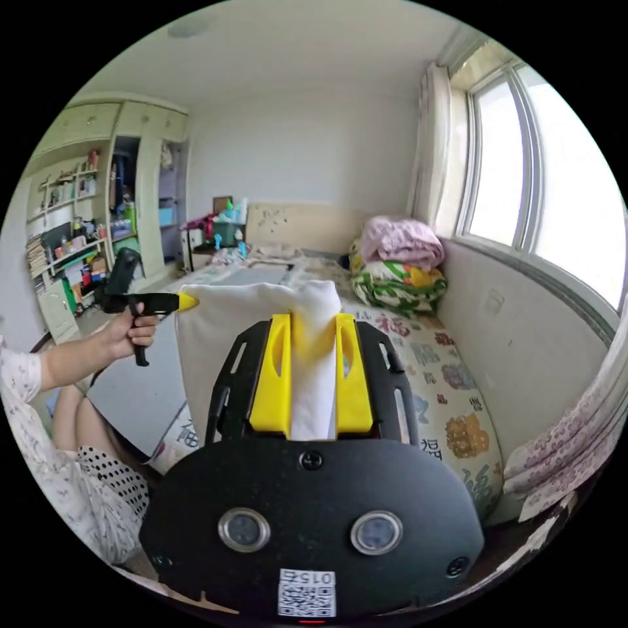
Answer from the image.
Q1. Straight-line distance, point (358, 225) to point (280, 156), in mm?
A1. approx. 1688 mm

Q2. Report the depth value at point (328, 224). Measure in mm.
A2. approx. 2656 mm

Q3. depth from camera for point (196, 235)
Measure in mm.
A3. approx. 2572 mm

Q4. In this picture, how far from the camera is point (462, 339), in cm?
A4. approx. 108.7 cm

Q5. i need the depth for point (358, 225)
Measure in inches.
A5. approx. 101.6 in

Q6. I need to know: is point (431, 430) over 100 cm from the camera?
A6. no

